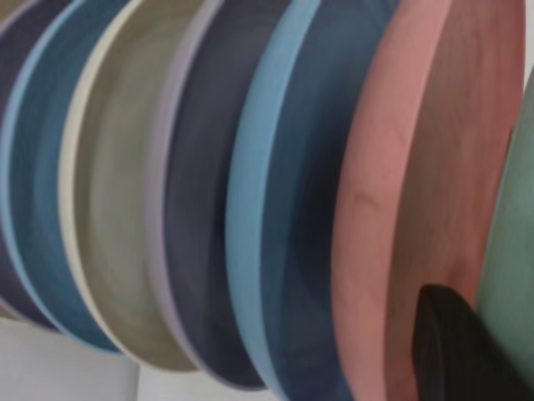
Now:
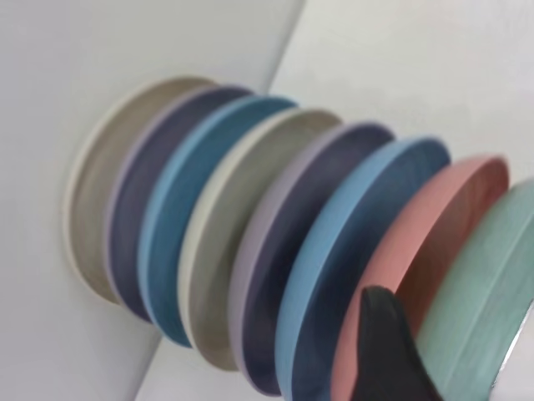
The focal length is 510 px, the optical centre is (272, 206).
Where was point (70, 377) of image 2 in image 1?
out of view
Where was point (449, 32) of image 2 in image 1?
out of view
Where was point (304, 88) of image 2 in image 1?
out of view
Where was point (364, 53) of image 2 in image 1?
out of view
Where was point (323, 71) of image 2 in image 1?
out of view
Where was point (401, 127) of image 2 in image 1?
out of view
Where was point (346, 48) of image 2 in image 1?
out of view
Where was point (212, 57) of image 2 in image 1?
out of view
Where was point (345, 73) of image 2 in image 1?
out of view
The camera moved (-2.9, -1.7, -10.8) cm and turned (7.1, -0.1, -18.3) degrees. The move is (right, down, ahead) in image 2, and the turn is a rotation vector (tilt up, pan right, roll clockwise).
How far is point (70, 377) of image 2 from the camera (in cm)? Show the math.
Same point in image 1: out of view, so can't triangulate
Depth ≈ 36.9 cm
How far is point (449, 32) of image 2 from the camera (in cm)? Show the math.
Same point in image 1: out of view, so can't triangulate
Depth ≈ 46.0 cm
